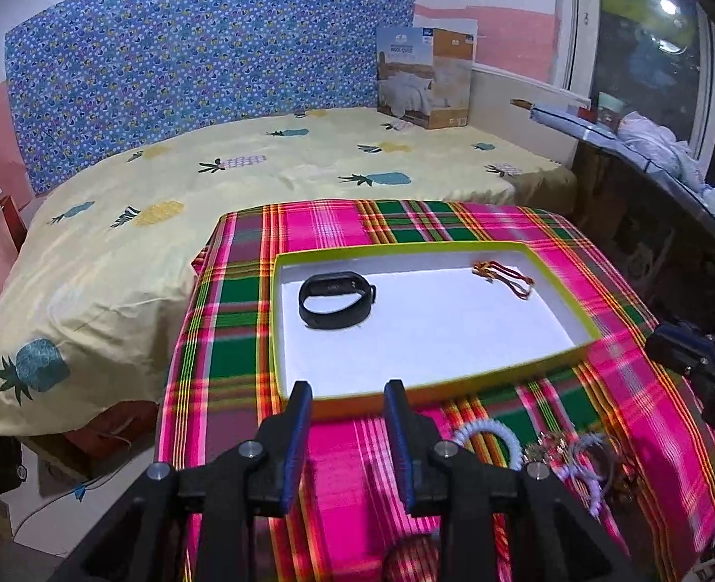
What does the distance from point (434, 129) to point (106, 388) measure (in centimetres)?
153.1

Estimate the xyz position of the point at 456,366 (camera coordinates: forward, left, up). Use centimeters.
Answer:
(23.2, -7.9, -5.9)

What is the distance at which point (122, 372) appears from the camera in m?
0.37

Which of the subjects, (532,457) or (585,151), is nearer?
(532,457)

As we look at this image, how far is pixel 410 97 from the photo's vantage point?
1.28 m

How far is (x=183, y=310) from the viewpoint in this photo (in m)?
0.41

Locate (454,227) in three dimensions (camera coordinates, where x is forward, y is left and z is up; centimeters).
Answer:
(40.4, -13.3, 8.8)

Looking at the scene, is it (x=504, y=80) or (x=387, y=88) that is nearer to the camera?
(x=504, y=80)

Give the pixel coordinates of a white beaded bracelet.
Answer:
(488, 436)

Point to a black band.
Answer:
[336,299]

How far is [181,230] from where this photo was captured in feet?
1.64

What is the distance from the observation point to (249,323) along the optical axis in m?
0.25

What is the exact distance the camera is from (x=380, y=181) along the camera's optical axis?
70.4 cm

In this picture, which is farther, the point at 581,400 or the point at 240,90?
the point at 240,90

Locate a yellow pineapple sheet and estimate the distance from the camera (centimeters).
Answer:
(250,175), 71.4 centimeters

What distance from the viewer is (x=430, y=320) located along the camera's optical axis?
0.27 metres

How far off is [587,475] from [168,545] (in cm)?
25.3

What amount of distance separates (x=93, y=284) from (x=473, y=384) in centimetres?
53.8

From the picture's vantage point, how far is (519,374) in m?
0.21

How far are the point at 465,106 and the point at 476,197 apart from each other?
0.97m
